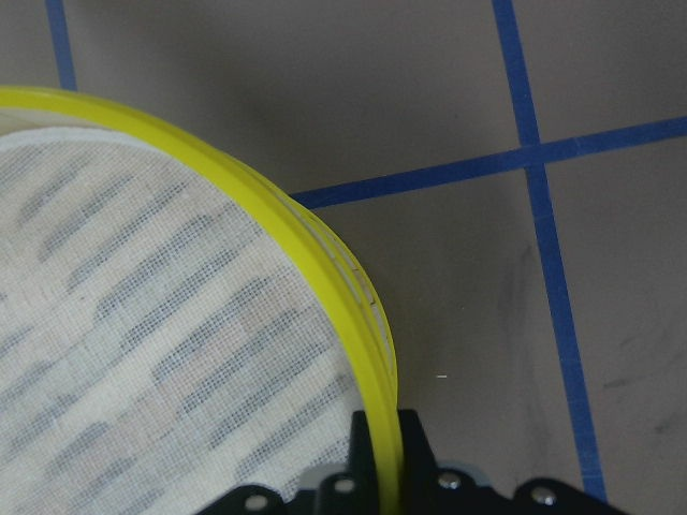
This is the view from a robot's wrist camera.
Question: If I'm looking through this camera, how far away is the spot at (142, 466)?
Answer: 0.177 m

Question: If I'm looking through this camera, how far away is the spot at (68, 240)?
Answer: 0.174 m

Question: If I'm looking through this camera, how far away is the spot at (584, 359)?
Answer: 0.244 m

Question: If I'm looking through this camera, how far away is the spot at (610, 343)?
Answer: 0.243 m

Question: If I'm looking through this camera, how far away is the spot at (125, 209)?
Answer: 0.171 m

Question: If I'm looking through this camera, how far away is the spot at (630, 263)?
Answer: 0.243 m

